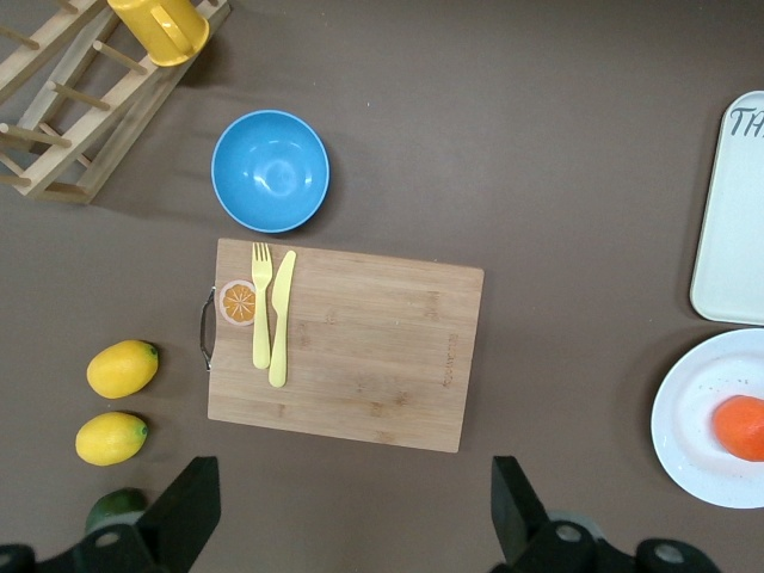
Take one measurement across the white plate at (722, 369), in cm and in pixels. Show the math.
Real size ~ 20.3 cm
Edges: (707, 340), (707, 500)
Apparent size = 500 - 340 = 160 px
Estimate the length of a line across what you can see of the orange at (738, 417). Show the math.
Real size ~ 7.1 cm
Edges: (738, 395), (738, 456)
Apparent size = 456 - 395 = 61 px
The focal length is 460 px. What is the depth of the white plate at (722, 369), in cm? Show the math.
Depth = focal length * real size / apparent size = 460 * 20.3 / 160 = 58.4 cm
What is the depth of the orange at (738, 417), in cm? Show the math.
Depth = focal length * real size / apparent size = 460 * 7.1 / 61 = 53.5 cm
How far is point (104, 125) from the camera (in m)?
0.515
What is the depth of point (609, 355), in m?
0.576
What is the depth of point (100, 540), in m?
0.103
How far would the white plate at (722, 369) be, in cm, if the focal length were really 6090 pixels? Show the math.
Depth = focal length * real size / apparent size = 6090 * 20.3 / 160 = 772.7 cm
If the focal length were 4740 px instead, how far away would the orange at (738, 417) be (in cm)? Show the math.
Depth = focal length * real size / apparent size = 4740 * 7.1 / 61 = 551.7 cm
